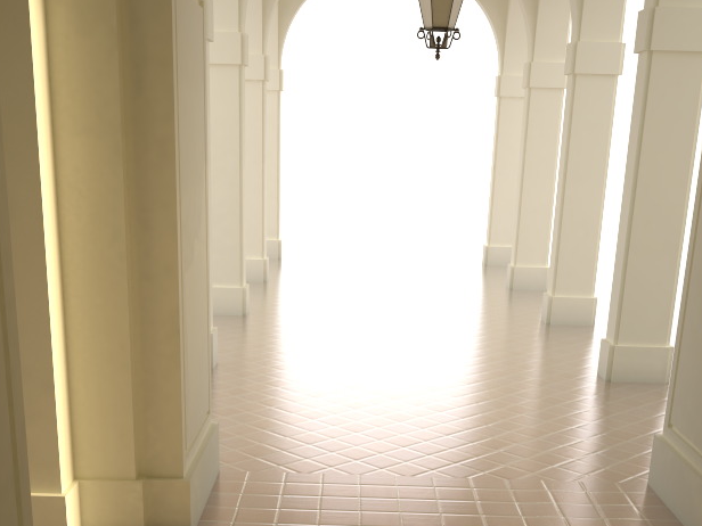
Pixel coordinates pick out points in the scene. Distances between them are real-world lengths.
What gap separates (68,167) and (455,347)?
807 cm

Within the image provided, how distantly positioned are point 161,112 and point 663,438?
452 centimetres

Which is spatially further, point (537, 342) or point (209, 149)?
point (537, 342)

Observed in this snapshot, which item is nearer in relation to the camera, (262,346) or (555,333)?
(262,346)

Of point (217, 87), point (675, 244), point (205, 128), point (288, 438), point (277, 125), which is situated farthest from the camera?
point (277, 125)

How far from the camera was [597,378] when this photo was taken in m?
11.8

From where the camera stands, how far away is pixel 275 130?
22.8 metres

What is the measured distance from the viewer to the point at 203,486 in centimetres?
707

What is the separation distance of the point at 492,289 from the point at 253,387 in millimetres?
9148

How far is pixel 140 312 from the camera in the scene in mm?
6379

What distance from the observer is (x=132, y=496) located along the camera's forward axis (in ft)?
20.9

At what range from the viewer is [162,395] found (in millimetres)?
6439

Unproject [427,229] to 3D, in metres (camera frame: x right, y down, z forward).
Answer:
(2.43, -1.00, 32.55)

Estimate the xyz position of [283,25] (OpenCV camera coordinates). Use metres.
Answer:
(-1.44, -4.88, 22.64)

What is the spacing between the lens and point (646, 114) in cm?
1139

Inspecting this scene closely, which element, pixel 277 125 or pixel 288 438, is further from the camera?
pixel 277 125

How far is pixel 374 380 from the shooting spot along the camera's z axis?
11373 mm

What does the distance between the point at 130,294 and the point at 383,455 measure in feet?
10.2

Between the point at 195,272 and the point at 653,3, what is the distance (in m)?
6.58

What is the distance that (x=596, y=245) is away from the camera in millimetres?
15395

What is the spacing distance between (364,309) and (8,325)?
13.4m

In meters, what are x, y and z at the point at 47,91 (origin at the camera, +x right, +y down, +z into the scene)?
(-1.75, -0.96, 6.08)

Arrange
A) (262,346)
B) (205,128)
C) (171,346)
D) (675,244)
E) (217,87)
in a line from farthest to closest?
(217,87), (262,346), (675,244), (205,128), (171,346)
